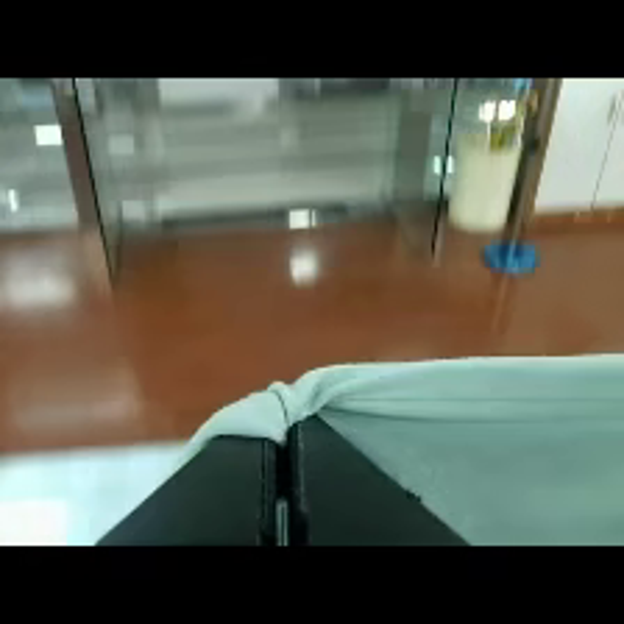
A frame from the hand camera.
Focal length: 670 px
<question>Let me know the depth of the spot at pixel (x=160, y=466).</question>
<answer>0.947m.</answer>
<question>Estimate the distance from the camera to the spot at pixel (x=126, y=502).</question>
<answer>0.893m.</answer>
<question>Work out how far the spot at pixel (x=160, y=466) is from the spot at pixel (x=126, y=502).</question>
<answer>0.074m.</answer>
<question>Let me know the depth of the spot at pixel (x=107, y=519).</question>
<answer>0.870m.</answer>
